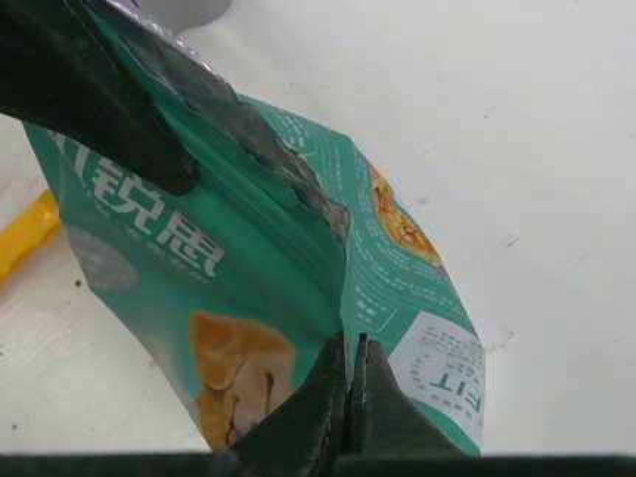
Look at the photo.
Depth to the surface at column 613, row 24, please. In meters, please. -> 0.517 m
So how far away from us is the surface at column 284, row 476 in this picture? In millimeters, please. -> 67 mm
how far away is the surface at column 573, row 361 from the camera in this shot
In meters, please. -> 0.473 m
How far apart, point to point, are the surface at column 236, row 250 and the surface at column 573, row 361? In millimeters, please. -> 413 mm
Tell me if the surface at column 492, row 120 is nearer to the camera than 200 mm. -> no
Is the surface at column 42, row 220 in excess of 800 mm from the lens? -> no
